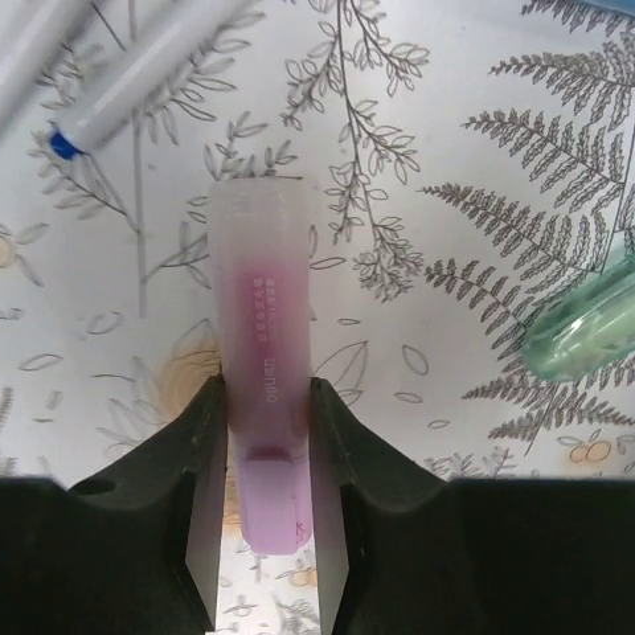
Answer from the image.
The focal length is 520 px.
> Can I get the width of the pink highlighter in mm? Leave out the unit.
23
